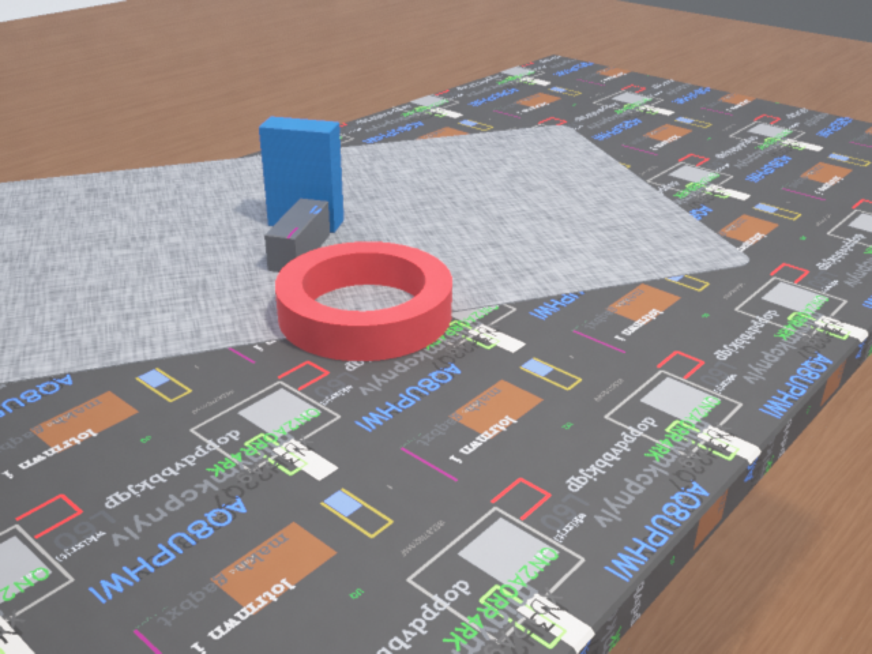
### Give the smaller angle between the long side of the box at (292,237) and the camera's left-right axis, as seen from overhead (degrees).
76 degrees

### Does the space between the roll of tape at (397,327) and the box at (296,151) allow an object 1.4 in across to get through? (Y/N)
Y

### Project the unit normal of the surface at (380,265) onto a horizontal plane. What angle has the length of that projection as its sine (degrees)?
90 degrees

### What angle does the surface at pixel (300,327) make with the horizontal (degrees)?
90 degrees

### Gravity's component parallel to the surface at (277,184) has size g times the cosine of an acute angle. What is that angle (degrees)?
0 degrees

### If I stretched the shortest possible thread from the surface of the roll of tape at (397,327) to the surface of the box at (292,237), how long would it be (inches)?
0.6 in

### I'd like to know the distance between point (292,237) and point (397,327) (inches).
4.9 in

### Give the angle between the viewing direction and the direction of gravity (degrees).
59 degrees

